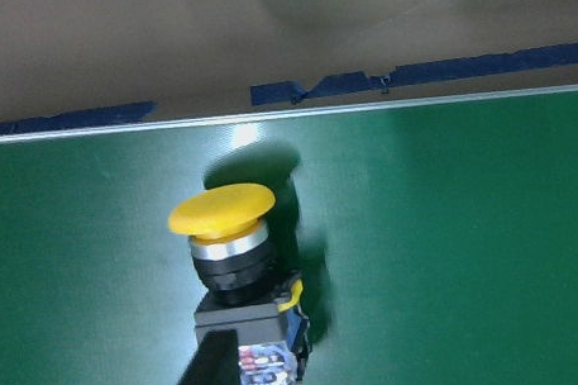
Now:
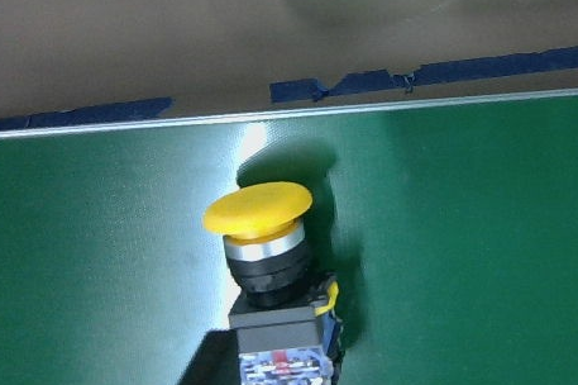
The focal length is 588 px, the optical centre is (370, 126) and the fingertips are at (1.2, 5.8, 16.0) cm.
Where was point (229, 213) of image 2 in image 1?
[193, 214]
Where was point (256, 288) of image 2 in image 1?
[220, 286]
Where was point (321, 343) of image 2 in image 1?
[285, 339]
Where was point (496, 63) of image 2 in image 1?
[469, 64]
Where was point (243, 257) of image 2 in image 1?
[208, 257]
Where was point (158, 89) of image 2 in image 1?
[140, 93]
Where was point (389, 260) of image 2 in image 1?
[354, 257]
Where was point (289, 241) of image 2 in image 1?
[251, 240]
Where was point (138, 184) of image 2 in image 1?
[108, 187]
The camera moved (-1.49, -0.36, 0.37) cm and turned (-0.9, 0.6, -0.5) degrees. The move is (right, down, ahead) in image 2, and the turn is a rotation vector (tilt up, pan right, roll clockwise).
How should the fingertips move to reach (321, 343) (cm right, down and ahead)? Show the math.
In image 1: (285, 339)
Lens distortion: small
With the camera's turn undone = (285, 339) rotated by (0.9, -0.6, 0.5) degrees = (277, 328)
Disparity in x = 277 - 321 = -44 px
Pixels from centre = 277 - 370 = -93 px
Depth = (focal length · move right - pixels from centre · move ahead) / disparity = (588 · (-1.49) - (-93) · 0.37) / (-44) = (-876.12 - (-34.41)) / (-44) = -841.71 / (-44) = 19.1 cm
Right of the camera = (x - centre x) · depth / focal length = (321 - 370) · 19.1 / 588 = -1.6 cm
Down from the camera = (y - centre y) · depth / focal length = (343 - 126) · 19.1 / 588 = 7.0 cm
From the fingertips = (right, down, depth) - fingertips = (-1.6, 7.0, 19.1) - (1.2, 5.8, 16.0) = (-2.8, 1.2, 3.1) cm
If I closed now, would that point be between the fingertips? no
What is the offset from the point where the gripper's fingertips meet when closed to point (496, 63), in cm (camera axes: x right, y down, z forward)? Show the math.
In image 1: (469, 64)
Lens distortion: small
With the camera's turn undone = (469, 64) rotated by (0.9, -0.6, 0.5) degrees = (463, 56)
Disparity in x = 463 - 496 = -33 px
Pixels from centre = 463 - 370 = 93 px
Depth = (focal length · move right - pixels from centre · move ahead) / disparity = (588 · (-1.49) - 93 · 0.37) / (-33) = (-876.12 - 34.41) / (-33) = -910.53 / (-33) = 27.6 cm
Right of the camera = (x - centre x) · depth / focal length = (496 - 370) · 27.6 / 588 = 5.9 cm
Down from the camera = (y - centre y) · depth / focal length = (63 - 126) · 27.6 / 588 = -3.0 cm
From the fingertips = (right, down, depth) - fingertips = (5.9, -3.0, 27.6) - (1.2, 5.8, 16.0) = (4.7, -8.8, 11.6) cm
If I closed now, would that point be between the fingertips? no
